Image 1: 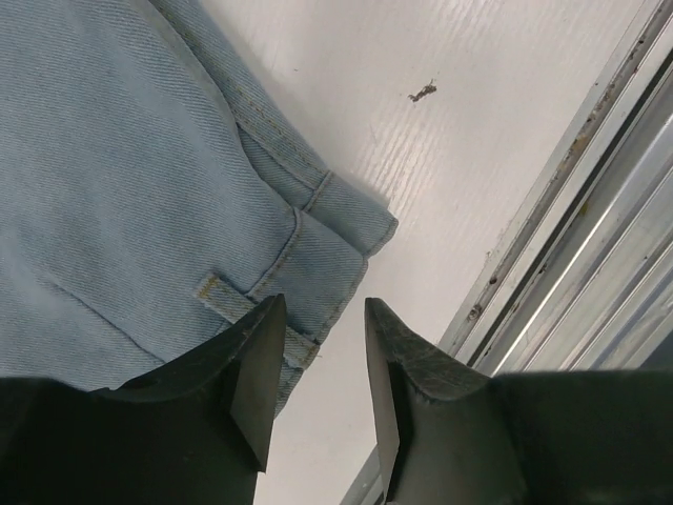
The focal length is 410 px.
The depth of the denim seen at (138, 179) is 18.6 centimeters.
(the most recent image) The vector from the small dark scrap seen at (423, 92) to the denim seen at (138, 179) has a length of 13.5 centimeters.
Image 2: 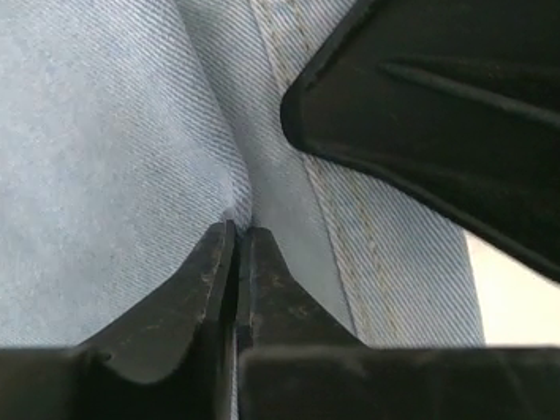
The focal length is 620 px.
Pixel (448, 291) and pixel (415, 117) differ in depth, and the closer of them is pixel (415, 117).
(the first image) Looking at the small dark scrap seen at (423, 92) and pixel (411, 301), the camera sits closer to the small dark scrap seen at (423, 92).
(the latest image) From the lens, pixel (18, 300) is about 16.0 centimeters away.
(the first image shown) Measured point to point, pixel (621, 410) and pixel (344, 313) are 20.7 centimeters apart.
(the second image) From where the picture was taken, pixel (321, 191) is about 14.5 centimeters away.
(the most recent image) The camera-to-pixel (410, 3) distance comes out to 9.8 centimeters.
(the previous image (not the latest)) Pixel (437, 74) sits 18.0 centimeters from the camera.
